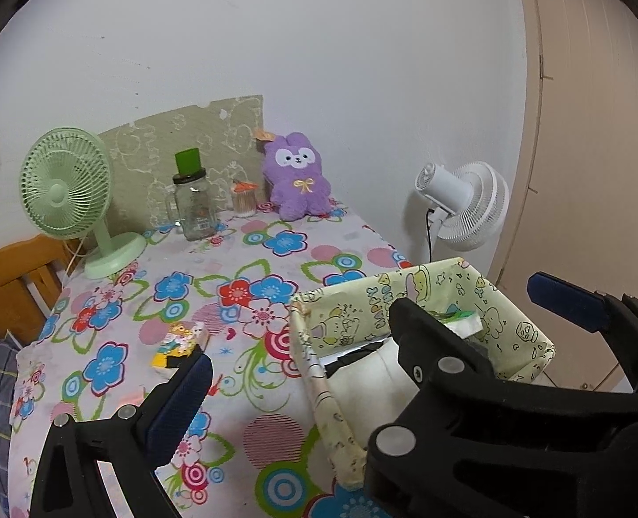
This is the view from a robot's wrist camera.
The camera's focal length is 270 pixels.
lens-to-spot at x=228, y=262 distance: 458mm
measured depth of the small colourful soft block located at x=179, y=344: 277mm
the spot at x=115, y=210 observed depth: 545mm
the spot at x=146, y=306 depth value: 364mm
